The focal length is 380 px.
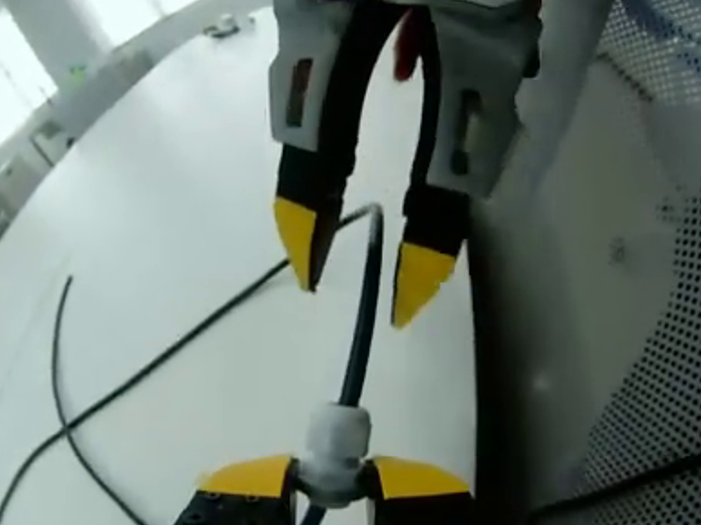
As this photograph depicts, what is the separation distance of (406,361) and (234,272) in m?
0.179

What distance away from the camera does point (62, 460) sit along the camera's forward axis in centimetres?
24.6

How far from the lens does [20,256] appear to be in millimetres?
590

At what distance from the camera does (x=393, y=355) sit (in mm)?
238

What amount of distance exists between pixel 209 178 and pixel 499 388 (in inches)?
16.38

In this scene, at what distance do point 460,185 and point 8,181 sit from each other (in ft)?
10.632

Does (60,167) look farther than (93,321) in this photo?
Yes

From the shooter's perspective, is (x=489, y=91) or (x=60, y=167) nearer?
(x=489, y=91)

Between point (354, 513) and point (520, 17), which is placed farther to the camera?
point (354, 513)

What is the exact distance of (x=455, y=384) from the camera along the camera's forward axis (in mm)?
213

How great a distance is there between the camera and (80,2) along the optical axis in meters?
1.591

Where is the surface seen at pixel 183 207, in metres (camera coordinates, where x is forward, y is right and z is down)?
(0.438, -0.204, -0.071)

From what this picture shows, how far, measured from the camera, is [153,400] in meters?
0.265

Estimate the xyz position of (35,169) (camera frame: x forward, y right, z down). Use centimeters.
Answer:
(218.7, -244.1, -78.7)

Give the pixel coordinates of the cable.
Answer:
[363, 330]

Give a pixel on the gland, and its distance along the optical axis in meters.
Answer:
(334, 448), 0.107 meters

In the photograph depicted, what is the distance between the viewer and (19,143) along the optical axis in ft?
6.756

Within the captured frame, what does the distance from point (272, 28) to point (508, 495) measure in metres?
1.278

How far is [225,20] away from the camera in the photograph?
1207 millimetres
